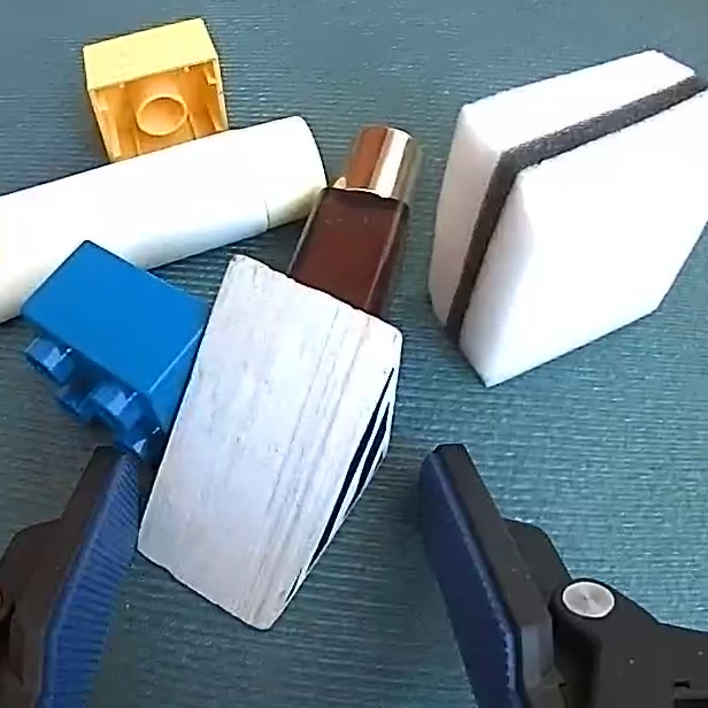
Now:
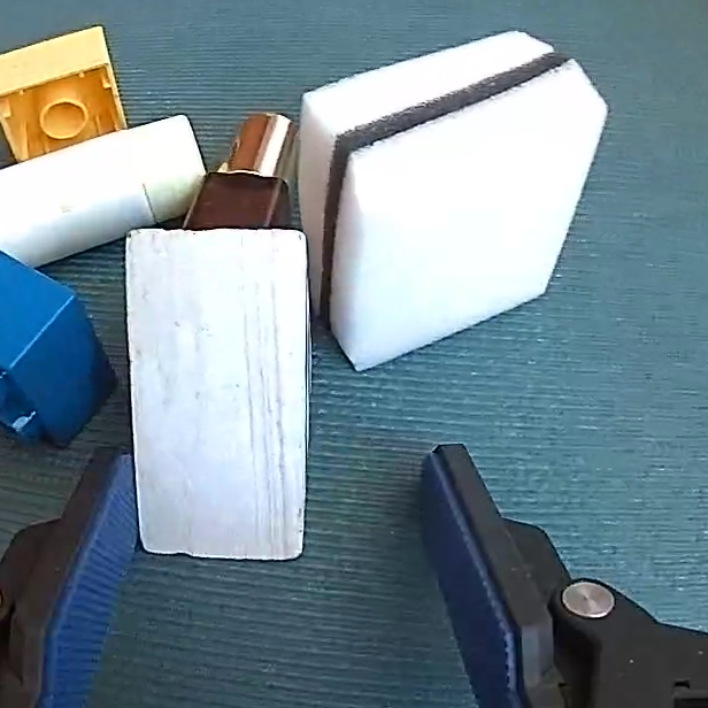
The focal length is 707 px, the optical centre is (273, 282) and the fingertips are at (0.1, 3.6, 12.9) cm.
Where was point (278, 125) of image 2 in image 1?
[395, 140]
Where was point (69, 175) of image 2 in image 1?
[178, 177]
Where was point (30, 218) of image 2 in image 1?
[134, 223]
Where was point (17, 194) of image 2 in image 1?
[116, 195]
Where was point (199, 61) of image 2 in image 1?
[278, 59]
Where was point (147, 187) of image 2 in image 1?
[266, 197]
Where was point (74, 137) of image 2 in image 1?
[171, 135]
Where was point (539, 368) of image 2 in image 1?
[656, 384]
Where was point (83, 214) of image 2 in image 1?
[191, 221]
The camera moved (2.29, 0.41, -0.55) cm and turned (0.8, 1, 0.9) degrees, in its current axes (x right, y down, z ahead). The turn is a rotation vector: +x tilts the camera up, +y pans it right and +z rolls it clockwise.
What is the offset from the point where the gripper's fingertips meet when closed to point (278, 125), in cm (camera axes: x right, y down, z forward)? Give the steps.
Same point in image 1: (395, 140)
Lens distortion: small
Corrected for the turn = (395, 140) rotated by (-0.8, -1, -0.9) degrees = (380, 149)
Disparity in x = 380 - 278 = 102 px
Pixels from centre = 380 - 273 = 107 px
Depth = (focal length * move right - pixels from centre * move ahead) / disparity = (707 * 2.29 - 107 * (-0.55)) / 102 = (1619.03 - (-58.85)) / 102 = 1677.88 / 102 = 16.4 cm
Right of the camera = (x - centre x) * depth / focal length = (278 - 273) * 16.4 / 707 = 0.1 cm
Down from the camera = (y - centre y) * depth / focal length = (125 - 282) * 16.4 / 707 = -3.6 cm
Offset = (right, down, depth) - fingertips = (0.1, -3.6, 16.4) - (0.1, 3.6, 12.9) = (0.0, -7.2, 3.5) cm
Would the fingertips close on that exact spot? no
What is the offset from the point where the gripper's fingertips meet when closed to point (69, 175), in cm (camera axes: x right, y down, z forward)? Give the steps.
Same point in image 1: (178, 177)
Lens distortion: small
Corrected for the turn = (178, 177) rotated by (-0.8, -1, -0.9) degrees = (164, 188)
Disparity in x = 164 - 69 = 95 px
Pixels from centre = 164 - 273 = -109 px
Depth = (focal length * move right - pixels from centre * move ahead) / disparity = (707 * 2.29 - (-109) * (-0.55)) / 95 = (1619.03 - 59.95) / 95 = 1559.08 / 95 = 16.4 cm
Right of the camera: about -4.9 cm
Down from the camera: about -2.6 cm
Offset = (right, down, depth) - fingertips = (-4.9, -2.6, 16.4) - (0.1, 3.6, 12.9) = (-5.0, -6.2, 3.5) cm
Would the fingertips close on that exact spot? no
